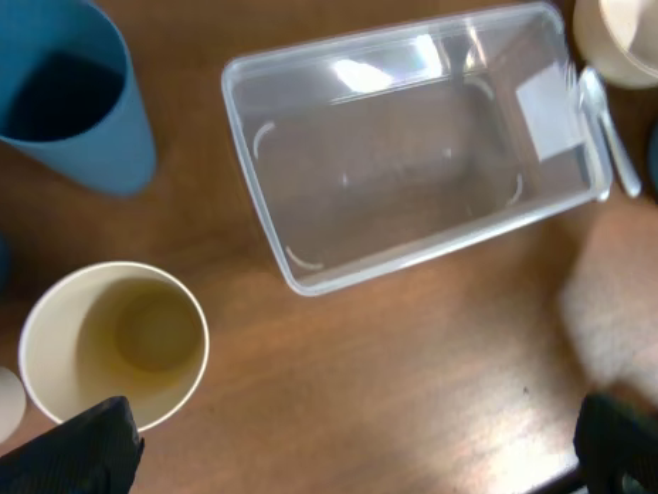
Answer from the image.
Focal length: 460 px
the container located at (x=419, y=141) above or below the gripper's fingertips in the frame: Above.
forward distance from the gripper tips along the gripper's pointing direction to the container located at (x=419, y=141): 41.5 centimetres.
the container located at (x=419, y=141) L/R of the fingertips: Right.
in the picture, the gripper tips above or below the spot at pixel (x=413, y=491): Above.
